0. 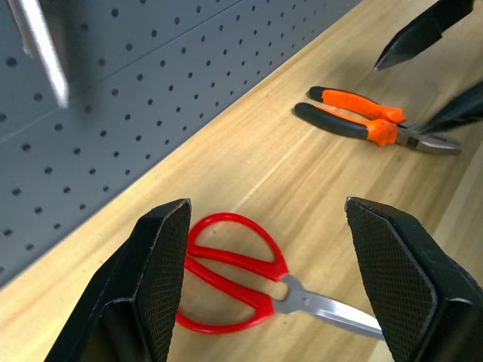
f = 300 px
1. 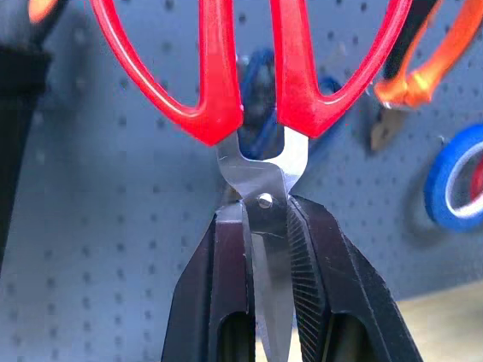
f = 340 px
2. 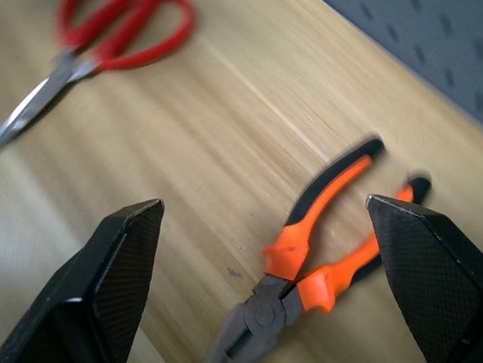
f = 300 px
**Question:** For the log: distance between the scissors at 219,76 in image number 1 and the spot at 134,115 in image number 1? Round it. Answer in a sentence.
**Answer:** The scissors at 219,76 in image number 1 and the spot at 134,115 in image number 1 are 6 inches apart.

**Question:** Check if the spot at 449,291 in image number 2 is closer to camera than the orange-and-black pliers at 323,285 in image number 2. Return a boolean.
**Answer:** true

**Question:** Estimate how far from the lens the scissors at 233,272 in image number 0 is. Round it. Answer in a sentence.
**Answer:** The camera's distance to the scissors at 233,272 in image number 0 comes out to 9 inches.

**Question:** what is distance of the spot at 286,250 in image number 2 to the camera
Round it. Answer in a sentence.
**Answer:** The spot at 286,250 in image number 2 is at a depth of 6 inches.

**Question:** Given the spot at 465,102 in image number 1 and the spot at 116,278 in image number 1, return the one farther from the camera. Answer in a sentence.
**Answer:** Depth comparison of the spot at 465,102 in image number 1 and the spot at 116,278 in image number 1: the farther is the spot at 465,102 in image number 1.

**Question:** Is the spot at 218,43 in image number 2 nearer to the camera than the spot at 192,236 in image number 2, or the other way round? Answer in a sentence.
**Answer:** Measured from the camera, the closer of the spot at 192,236 in image number 2 and the spot at 218,43 in image number 2 is the spot at 192,236 in image number 2.

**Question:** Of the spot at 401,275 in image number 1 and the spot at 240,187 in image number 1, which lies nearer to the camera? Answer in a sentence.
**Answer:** Between the spot at 401,275 in image number 1 and the spot at 240,187 in image number 1, the lens is nearest to the spot at 240,187 in image number 1.

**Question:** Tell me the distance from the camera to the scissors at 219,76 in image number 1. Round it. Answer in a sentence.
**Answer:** The picture puts the scissors at 219,76 in image number 1 at a depth of 3 inches.

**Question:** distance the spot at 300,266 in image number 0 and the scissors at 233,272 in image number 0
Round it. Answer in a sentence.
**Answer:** The direct distance between the spot at 300,266 in image number 0 and the scissors at 233,272 in image number 0 works out to 2 inches.

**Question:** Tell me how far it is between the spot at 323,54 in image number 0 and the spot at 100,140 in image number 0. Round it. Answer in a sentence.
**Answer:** The distance separating the spot at 323,54 in image number 0 and the spot at 100,140 in image number 0 is roughly 12 inches.

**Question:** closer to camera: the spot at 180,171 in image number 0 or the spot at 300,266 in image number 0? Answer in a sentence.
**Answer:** Between the spot at 180,171 in image number 0 and the spot at 300,266 in image number 0, the one closer to the camera is the spot at 300,266 in image number 0.

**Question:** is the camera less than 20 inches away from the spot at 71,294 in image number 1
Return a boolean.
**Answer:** true

